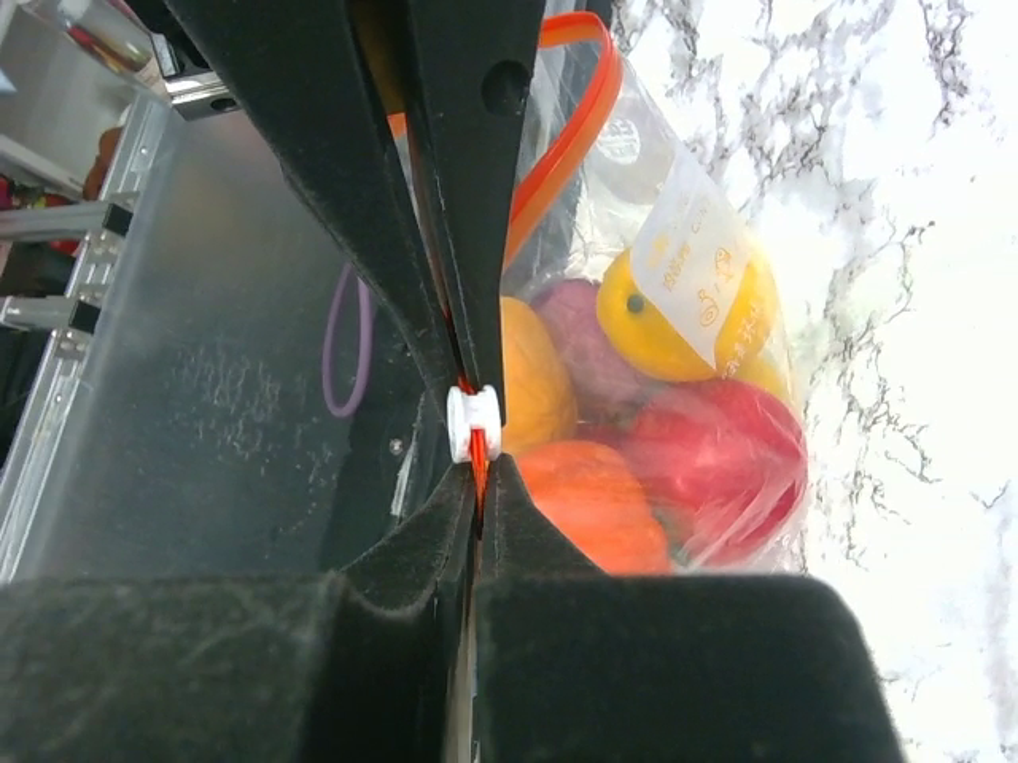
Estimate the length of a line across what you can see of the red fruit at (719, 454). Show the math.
Real span ≈ 7.2 cm
Edge pixels: (672, 387), (775, 534)
Apparent span = √((775 − 672)² + (534 − 387)²) = 179 px
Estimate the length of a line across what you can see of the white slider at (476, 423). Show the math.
Real span ≈ 1.1 cm
Edge pixels: (447, 425), (500, 422)
Apparent span = √((500 − 447)² + (425 − 422)²) = 53 px
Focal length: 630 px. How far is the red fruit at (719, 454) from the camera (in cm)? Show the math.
Distance from the camera = focal length × real span ÷ apparent span = 630 × 7.2 ÷ 179 = 25.3 cm
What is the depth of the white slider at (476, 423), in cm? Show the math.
Distance from the camera = focal length × real span ÷ apparent span = 630 × 1.1 ÷ 53 = 13.1 cm
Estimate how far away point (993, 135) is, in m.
0.350
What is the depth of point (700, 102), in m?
0.436
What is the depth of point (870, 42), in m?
0.395
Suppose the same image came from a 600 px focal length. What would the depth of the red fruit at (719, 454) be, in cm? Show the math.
Distance from the camera = focal length × real span ÷ apparent span = 600 × 7.2 ÷ 179 = 24.1 cm
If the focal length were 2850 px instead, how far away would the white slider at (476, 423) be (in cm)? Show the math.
Distance from the camera = focal length × real span ÷ apparent span = 2850 × 1.1 ÷ 53 = 59.2 cm
